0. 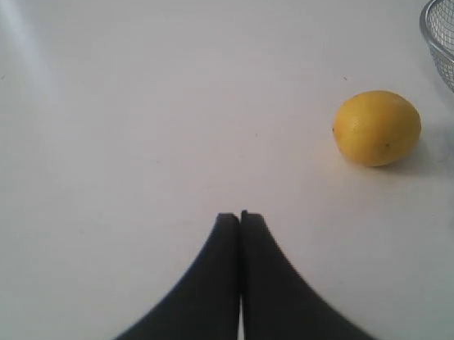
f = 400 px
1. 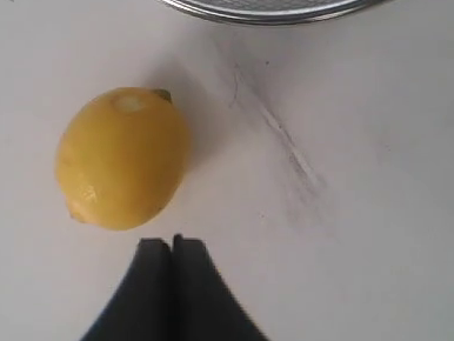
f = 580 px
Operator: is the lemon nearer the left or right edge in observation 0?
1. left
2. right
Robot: 2
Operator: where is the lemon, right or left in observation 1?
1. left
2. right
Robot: 1
